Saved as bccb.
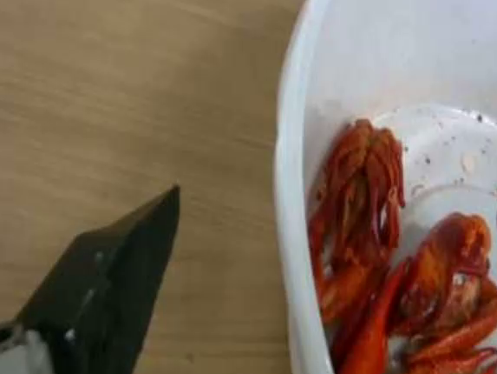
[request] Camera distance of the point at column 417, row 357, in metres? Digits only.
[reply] 0.160
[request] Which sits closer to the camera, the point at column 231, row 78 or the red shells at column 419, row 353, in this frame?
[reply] red shells at column 419, row 353
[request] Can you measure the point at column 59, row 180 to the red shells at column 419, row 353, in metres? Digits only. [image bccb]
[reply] 0.160
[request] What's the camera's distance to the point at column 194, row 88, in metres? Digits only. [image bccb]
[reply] 0.217
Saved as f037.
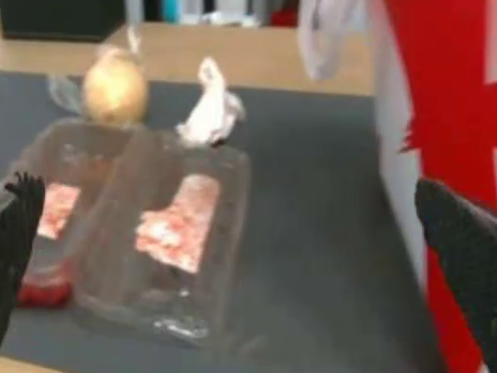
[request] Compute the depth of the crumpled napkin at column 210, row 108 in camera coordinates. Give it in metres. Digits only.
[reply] 0.497
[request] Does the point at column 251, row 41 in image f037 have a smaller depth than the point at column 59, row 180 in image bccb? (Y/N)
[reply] N
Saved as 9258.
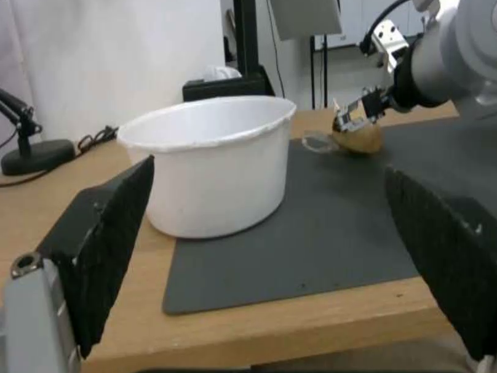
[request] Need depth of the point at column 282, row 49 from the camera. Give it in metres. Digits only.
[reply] 2.963
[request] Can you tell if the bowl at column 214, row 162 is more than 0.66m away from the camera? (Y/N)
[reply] N
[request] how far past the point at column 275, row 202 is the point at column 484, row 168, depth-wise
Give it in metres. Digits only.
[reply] 0.056
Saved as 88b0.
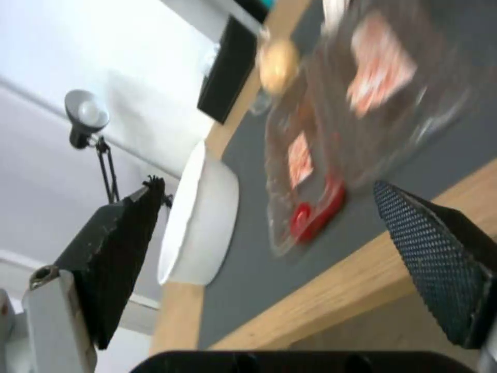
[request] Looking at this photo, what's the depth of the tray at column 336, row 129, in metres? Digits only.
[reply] 0.299
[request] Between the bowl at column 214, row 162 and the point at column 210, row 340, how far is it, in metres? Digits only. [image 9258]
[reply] 0.125
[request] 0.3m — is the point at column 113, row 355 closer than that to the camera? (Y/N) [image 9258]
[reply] Y
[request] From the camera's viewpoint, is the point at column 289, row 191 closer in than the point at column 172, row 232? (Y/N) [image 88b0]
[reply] Y
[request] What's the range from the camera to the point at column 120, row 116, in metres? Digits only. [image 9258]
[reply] 0.832
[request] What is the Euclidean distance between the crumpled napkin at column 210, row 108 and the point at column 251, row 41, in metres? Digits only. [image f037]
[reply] 0.306
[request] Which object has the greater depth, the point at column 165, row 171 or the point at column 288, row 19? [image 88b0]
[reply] point at column 165, row 171
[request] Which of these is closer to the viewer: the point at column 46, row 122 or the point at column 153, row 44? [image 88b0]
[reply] point at column 153, row 44
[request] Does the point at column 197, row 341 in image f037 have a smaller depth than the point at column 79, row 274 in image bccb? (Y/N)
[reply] N
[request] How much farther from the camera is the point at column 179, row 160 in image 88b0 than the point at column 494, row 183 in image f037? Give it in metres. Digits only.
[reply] 0.893
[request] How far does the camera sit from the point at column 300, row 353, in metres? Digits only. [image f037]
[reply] 0.310
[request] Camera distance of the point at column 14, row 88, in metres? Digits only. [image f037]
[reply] 0.622
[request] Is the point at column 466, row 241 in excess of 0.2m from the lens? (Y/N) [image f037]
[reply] N
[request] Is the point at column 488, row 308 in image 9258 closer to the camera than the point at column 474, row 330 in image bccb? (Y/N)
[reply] Y
